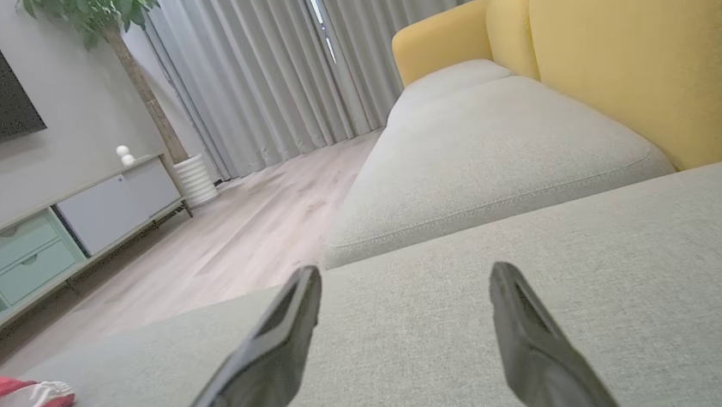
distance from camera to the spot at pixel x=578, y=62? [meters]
0.982 meters
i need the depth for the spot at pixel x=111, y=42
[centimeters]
320.0 centimeters
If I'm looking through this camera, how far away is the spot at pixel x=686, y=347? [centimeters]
20.9 centimeters
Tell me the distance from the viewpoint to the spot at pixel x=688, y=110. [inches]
21.3 inches
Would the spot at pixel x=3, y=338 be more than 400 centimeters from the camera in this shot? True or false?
false
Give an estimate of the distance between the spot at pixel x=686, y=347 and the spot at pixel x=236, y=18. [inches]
159.2 inches
